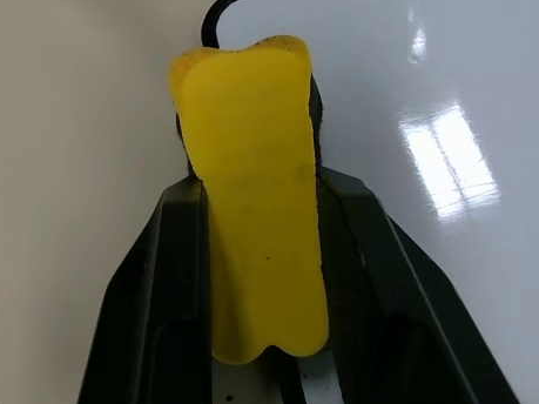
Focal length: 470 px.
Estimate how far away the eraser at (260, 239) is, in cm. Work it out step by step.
Physical size ≈ 6.0 cm
Edge pixels: (237, 49), (274, 345)
Apparent size = √((274 - 237)² + (345 - 49)²) = 298 px
Depth = focal length × physical size / apparent size = 470 × 6.0 / 298 = 9.5 cm
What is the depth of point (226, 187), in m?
0.092
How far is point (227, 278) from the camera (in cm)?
8.7
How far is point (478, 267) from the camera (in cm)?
9.1
